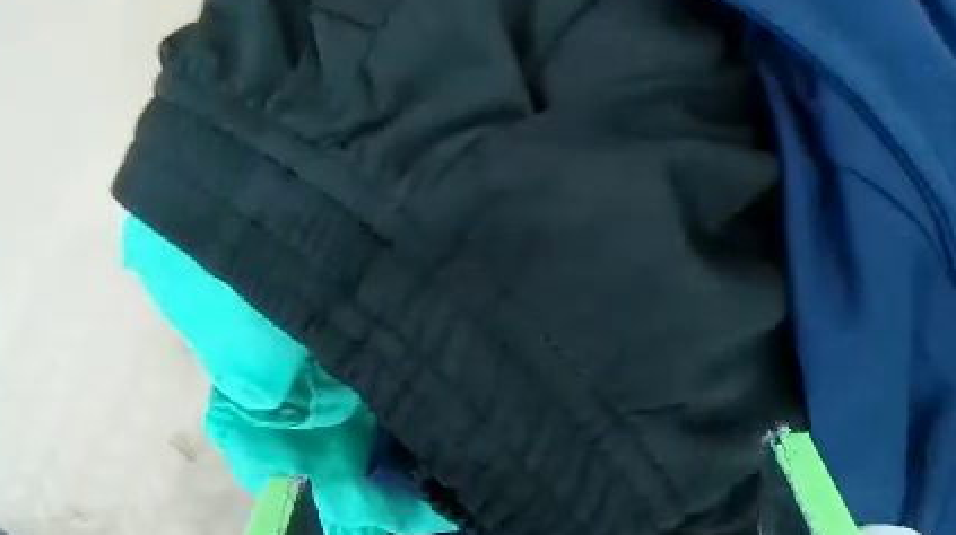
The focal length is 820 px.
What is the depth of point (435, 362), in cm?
15.9
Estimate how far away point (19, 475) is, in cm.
26.8
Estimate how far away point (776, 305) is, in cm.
16.7
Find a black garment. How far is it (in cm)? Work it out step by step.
Pixel: (450, 129)
Endpoints: (358, 390), (717, 12)
Span in pixels = sqrt((717 - 358)^2 + (390 - 12)^2) = 521 px
Real span ≈ 11.1 cm
Depth = focal length * real span / span in pixels = 820 * 11.1 / 521 = 17.5 cm
